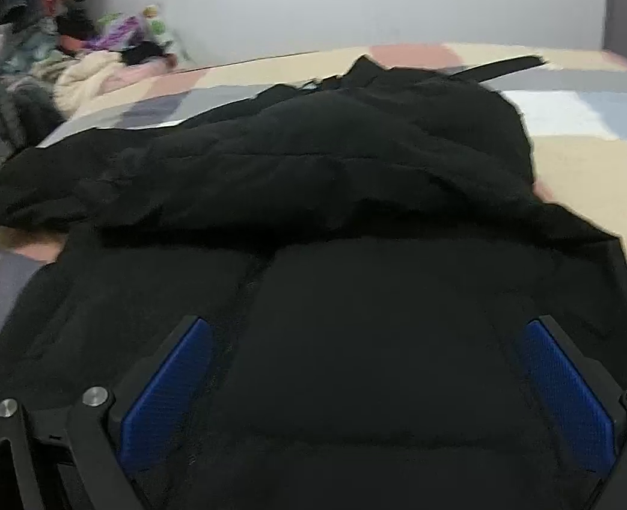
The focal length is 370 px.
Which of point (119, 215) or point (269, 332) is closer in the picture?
point (269, 332)

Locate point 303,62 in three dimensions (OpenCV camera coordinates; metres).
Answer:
(-0.035, -0.465, 0.816)

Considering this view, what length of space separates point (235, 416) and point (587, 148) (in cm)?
49.8

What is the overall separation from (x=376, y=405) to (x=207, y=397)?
0.10 m

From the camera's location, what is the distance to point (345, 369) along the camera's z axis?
0.20 meters

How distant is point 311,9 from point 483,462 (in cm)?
190.0

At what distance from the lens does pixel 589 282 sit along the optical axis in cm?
19.9

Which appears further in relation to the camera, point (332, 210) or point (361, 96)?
point (361, 96)

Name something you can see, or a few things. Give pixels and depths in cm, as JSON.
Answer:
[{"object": "large black puffer jacket", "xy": [371, 236], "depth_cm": 28.0}]

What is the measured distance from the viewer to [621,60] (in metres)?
0.62

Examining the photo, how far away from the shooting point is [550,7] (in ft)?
4.00

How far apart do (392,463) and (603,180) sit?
394 millimetres

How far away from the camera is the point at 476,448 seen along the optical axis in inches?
5.81

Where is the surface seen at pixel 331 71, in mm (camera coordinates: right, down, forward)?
(31, -393, 730)

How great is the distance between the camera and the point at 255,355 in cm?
21.3

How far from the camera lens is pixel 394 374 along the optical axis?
0.19 metres

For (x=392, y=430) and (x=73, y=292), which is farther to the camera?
(x=73, y=292)

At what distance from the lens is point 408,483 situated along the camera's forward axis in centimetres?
14.1
